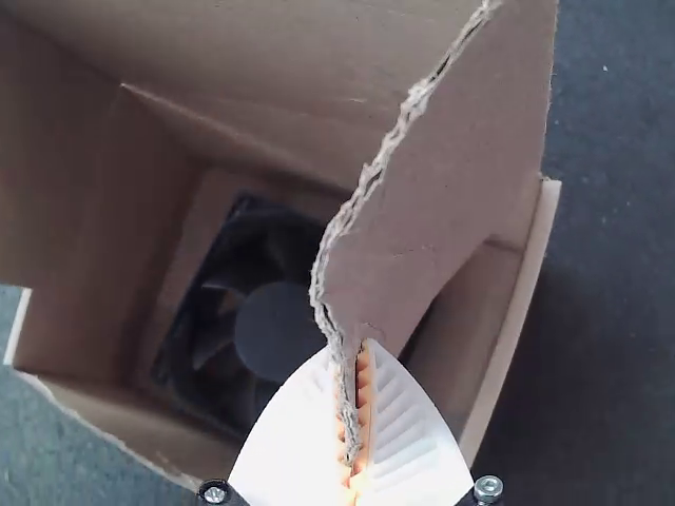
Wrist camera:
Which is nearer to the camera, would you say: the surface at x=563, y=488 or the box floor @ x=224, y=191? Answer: the surface at x=563, y=488
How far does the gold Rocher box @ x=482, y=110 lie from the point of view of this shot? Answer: I can't tell, because I don't see any gold Rocher box.
